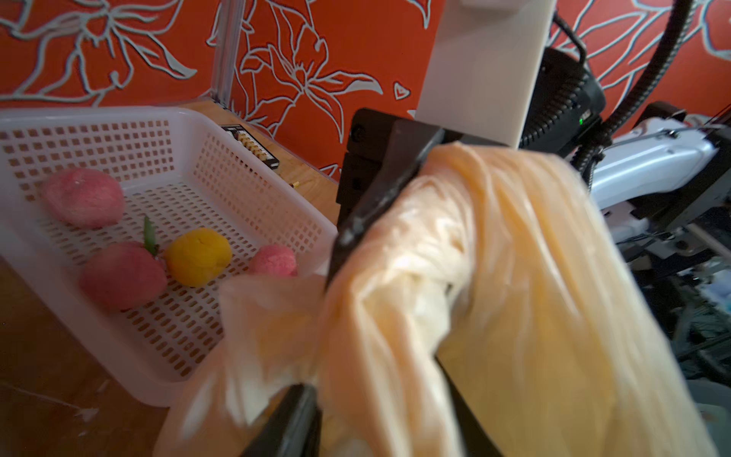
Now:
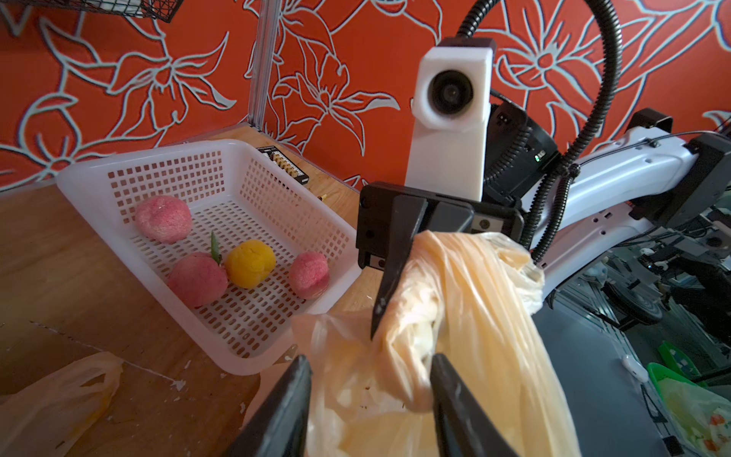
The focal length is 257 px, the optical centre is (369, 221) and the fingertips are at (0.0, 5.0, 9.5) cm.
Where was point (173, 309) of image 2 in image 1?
[72, 315]
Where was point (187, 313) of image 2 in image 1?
[92, 322]
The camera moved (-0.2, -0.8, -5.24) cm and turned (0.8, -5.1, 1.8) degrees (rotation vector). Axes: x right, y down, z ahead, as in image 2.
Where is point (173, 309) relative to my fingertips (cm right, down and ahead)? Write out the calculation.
Match in image 1: (72, 315)
Lens distortion: small
Without the rotation = (72, 315) rotated by (-0.8, 5.1, -1.8) degrees = (122, 319)
Shift in x = 122 - 173 = -51 px
Pixels from centre = 122 - 369 = -247 px
Depth = (focal length * move right - pixels from centre * move ahead) / shift = (257 * (-0.2) - (-247) * (-5.24)) / (-51) = (-51.4 - 1294.28) / (-51) = -1345.68 / (-51) = 26.4 cm
Right of the camera: about -20.3 cm
Down from the camera: about 8.5 cm
From the fingertips = (right, down, depth) - fingertips = (-20.3, 8.5, 26.4) - (0.0, 5.0, 9.5) = (-20.3, 3.5, 16.9) cm
Would closing now pinch that exact spot? no
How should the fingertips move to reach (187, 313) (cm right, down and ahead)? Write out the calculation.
Match in image 1: (92, 322)
Lens distortion: small
Without the rotation = (92, 322) rotated by (-0.8, 5.1, -1.8) degrees = (139, 325)
Shift in x = 139 - 187 = -48 px
Pixels from centre = 139 - 369 = -230 px
Depth = (focal length * move right - pixels from centre * move ahead) / shift = (257 * (-0.2) - (-230) * (-5.24)) / (-48) = (-51.4 - 1205.2) / (-48) = -1256.6 / (-48) = 26.2 cm
Right of the camera: about -18.7 cm
Down from the camera: about 8.9 cm
From the fingertips = (right, down, depth) - fingertips = (-18.7, 8.9, 26.2) - (0.0, 5.0, 9.5) = (-18.7, 3.9, 16.7) cm
Would closing now pinch that exact spot? no
